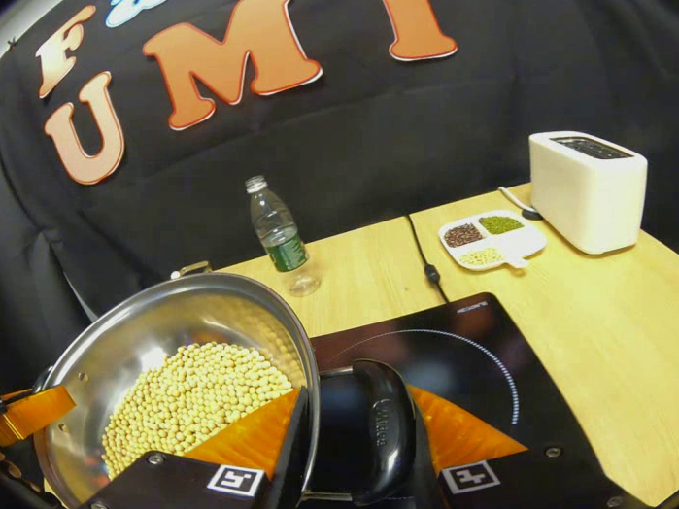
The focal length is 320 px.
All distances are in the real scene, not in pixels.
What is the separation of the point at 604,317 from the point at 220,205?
755 millimetres

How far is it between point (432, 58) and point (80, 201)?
0.970 meters

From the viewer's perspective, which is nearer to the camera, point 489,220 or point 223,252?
point 489,220

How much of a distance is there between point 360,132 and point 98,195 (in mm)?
701

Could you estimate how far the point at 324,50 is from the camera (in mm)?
512

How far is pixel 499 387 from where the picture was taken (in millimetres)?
204

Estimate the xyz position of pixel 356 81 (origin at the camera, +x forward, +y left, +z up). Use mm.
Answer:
(551, -32, 392)

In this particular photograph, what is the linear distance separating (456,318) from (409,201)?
1.495 feet

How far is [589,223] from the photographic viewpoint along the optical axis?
331 millimetres

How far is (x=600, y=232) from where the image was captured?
0.322 metres

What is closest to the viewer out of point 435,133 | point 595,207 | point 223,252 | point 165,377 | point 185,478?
point 185,478

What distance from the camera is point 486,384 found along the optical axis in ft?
0.694

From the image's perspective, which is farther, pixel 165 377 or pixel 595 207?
pixel 595 207

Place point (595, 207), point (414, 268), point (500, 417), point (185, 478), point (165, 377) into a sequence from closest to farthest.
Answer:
point (185, 478) < point (500, 417) < point (165, 377) < point (595, 207) < point (414, 268)

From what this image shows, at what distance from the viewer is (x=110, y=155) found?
1.991 ft

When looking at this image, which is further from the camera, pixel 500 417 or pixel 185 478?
pixel 500 417

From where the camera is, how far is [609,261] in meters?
0.329

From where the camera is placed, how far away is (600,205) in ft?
0.988

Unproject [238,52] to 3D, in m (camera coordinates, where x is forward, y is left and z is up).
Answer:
(0.502, 0.201, 0.467)

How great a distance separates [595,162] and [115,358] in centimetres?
56.7

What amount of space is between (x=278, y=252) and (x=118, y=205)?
54.9 centimetres

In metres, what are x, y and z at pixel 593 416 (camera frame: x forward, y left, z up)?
(0.174, -0.221, -0.152)

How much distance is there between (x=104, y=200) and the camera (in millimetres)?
676
